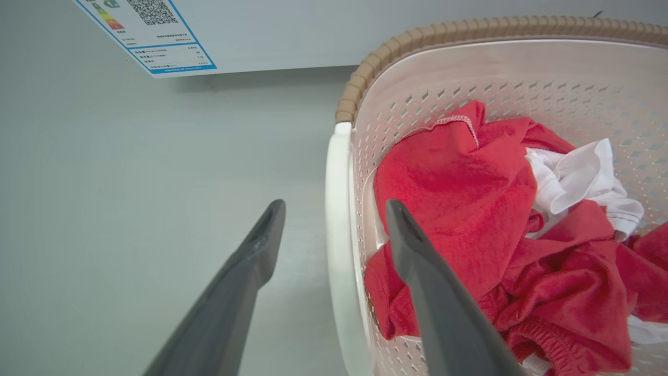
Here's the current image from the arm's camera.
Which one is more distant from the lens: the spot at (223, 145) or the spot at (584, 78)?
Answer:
The spot at (223, 145)
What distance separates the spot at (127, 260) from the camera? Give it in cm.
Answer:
~25.5 centimeters
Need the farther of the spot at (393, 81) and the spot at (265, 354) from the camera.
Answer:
The spot at (265, 354)
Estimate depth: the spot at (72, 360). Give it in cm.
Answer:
~23.3 centimeters
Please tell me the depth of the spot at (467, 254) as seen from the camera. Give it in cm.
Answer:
~18.2 centimeters
